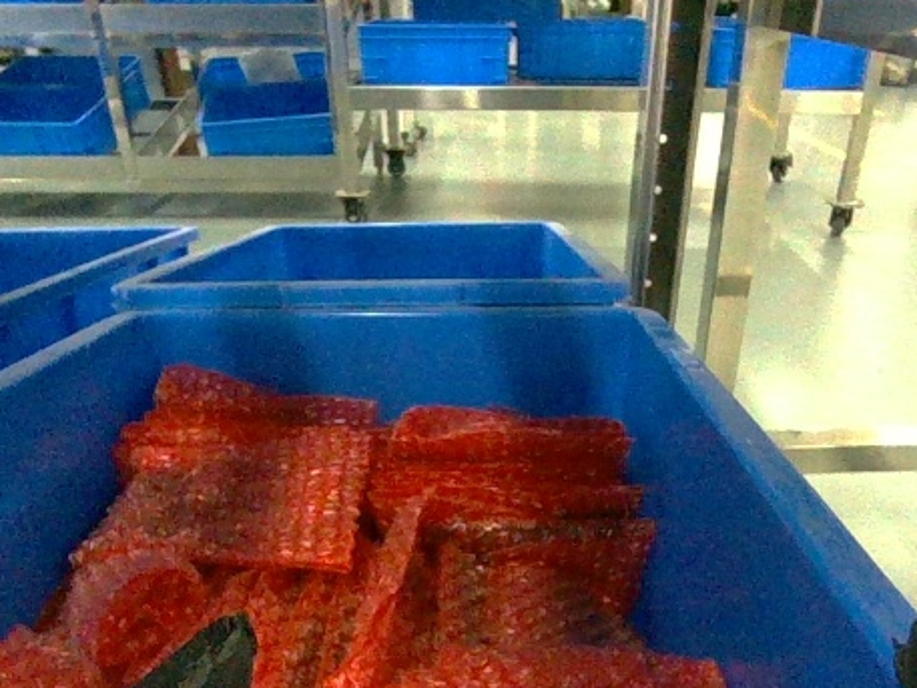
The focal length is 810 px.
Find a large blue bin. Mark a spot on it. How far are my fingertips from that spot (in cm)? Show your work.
Where the fingertips would meet: pixel (569, 639), depth ≈ 10.1 cm
Large blue bin: pixel (418, 263), depth ≈ 96.5 cm
Forward = object depth - fingertip depth = 96.5 - 10.1 = 86.4 cm
Right of the fingertips ≈ -10.4 cm
Down from the fingertips ≈ -25.6 cm
Distance = √(forward² + right² + down²) = √(86.4² + (-10.4)² + (-25.6)²) = 90.7 cm
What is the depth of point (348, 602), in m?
0.350
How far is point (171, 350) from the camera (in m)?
0.517
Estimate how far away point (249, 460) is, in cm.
44.0
